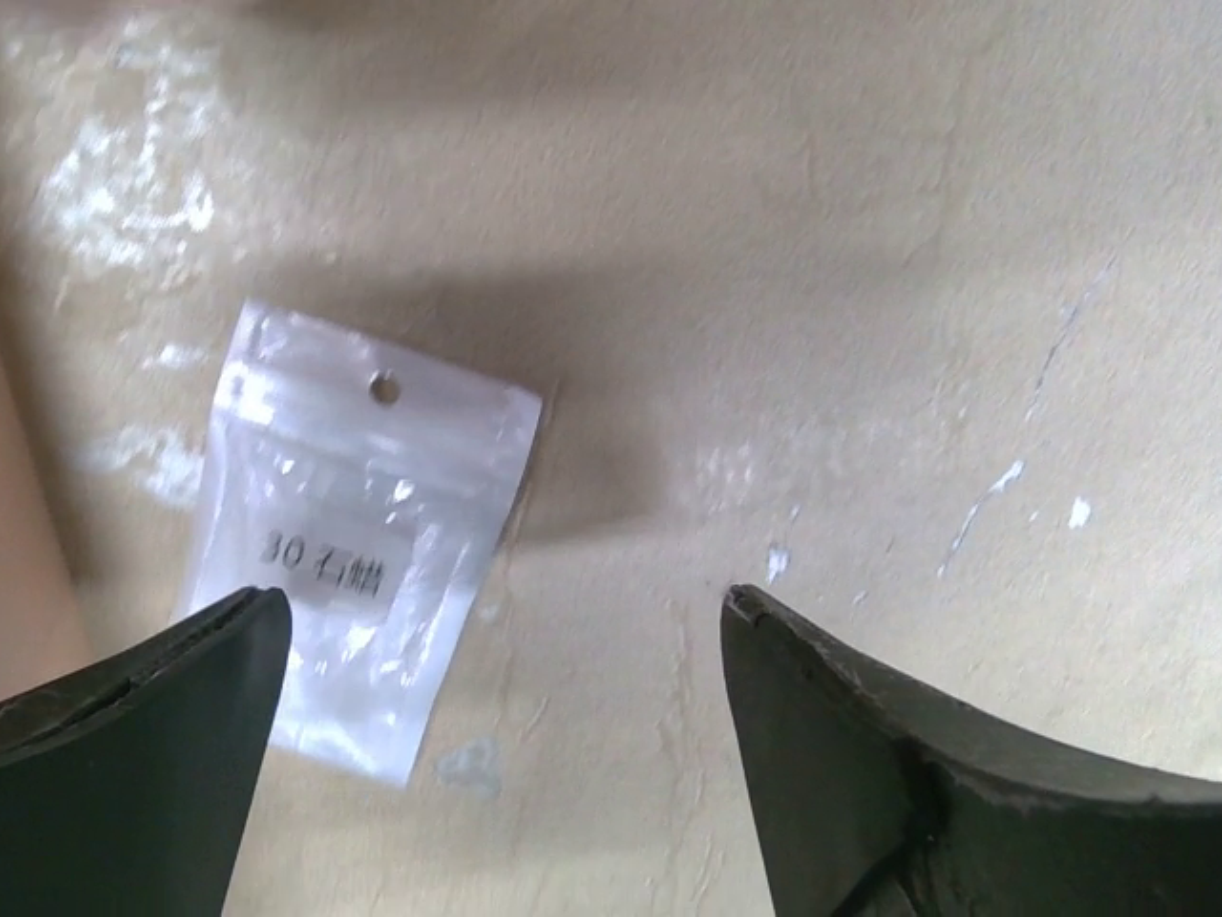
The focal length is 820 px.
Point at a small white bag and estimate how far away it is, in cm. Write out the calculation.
Position in the image: (367, 440)
Endpoints: (199, 501), (477, 591)
Size in pixels = √((477 − 199)² + (591 − 501)²) = 292 px
Actual size ≈ 5.8 cm
Depth = focal length × actual size / size in pixels = 820 × 5.8 / 292 = 16.3 cm
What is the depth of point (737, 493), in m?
0.175
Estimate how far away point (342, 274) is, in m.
0.151
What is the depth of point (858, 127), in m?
0.151
